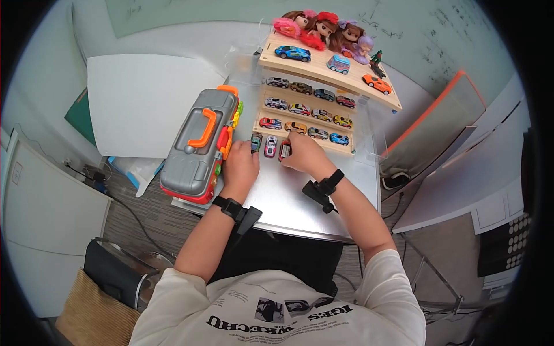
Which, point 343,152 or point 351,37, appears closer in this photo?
point 351,37

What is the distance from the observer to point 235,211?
36.9 cm

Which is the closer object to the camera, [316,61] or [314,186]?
[316,61]

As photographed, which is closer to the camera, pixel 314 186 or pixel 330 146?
pixel 314 186

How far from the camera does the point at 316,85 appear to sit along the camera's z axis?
1.823 feet

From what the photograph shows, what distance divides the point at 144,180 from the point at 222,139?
1.111 metres

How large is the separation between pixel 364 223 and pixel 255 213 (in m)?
0.240

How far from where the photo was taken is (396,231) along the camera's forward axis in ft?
3.831

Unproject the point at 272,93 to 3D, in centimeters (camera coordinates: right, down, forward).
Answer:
(2.5, -27.2, 56.5)

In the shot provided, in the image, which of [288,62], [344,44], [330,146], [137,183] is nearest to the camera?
[288,62]

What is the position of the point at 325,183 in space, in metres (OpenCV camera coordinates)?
(0.126, 0.022, 0.356)

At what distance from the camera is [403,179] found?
129.7 cm

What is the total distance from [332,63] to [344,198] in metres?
0.279

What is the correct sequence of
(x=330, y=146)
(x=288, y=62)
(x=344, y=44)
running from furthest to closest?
(x=330, y=146), (x=344, y=44), (x=288, y=62)

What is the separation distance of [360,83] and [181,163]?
39.1 cm

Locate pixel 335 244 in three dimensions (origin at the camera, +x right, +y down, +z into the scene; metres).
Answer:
(0.224, 0.230, 0.508)

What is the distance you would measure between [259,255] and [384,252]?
0.344 m

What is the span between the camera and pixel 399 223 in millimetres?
1204

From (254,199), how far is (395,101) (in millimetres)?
419

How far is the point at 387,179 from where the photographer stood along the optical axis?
1306mm

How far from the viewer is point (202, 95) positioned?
38.4cm

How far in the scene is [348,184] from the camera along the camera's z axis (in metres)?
0.359

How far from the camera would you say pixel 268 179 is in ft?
1.521
